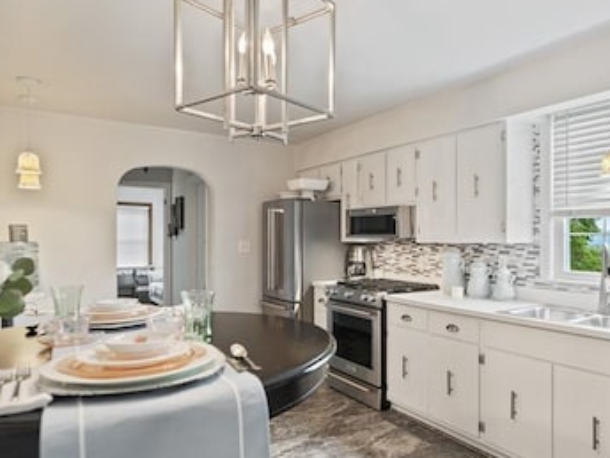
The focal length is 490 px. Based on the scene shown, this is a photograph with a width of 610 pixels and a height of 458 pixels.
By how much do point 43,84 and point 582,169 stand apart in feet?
12.8

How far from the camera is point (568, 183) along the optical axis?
310cm

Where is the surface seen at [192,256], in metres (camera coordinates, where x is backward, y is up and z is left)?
(-6.80, -0.39, 1.50)

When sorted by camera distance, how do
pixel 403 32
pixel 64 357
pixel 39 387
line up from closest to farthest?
pixel 39 387 < pixel 64 357 < pixel 403 32

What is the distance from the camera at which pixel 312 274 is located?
4.90 metres

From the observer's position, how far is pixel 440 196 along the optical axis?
3.78 metres

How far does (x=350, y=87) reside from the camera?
3.74 meters

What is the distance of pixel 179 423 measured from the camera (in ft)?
3.09

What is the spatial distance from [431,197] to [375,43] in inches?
56.7

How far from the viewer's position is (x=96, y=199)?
16.0 ft

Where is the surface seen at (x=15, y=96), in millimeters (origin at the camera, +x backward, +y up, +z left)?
(-4254, 1072, 2337)

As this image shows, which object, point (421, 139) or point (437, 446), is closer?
point (437, 446)

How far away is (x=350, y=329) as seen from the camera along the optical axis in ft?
13.3

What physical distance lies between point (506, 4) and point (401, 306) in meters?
2.11

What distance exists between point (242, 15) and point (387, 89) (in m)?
1.66

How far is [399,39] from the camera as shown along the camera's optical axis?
281cm

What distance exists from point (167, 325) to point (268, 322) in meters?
0.46

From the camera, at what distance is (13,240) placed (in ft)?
14.9

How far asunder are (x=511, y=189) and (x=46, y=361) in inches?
115

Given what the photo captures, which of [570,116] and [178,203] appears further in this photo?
[178,203]

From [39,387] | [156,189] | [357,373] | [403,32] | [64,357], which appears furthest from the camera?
[156,189]

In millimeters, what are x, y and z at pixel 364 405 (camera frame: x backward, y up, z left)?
(-3835, -1424, -494)
